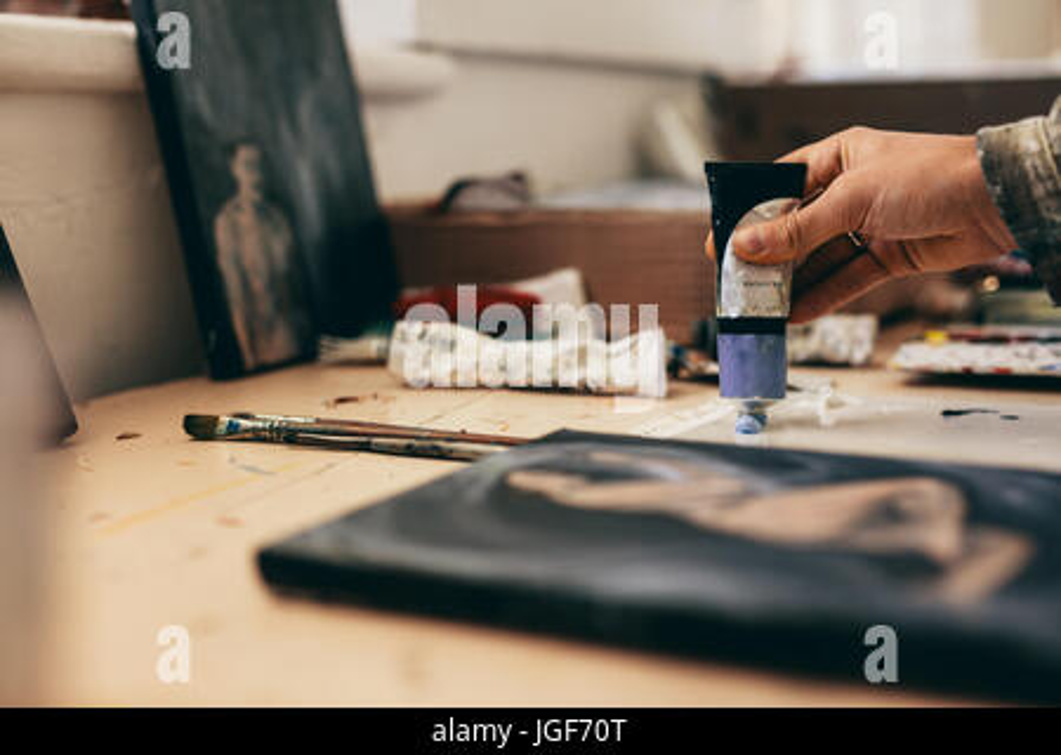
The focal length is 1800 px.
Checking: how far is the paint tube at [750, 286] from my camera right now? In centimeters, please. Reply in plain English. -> The paint tube at [750, 286] sits 94.7 cm from the camera.
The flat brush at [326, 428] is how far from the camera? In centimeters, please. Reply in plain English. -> Seen from the camera, the flat brush at [326, 428] lies at a depth of 95.4 cm.
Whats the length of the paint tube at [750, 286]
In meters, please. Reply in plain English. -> Along its longest axis, the paint tube at [750, 286] measures 0.142 m.
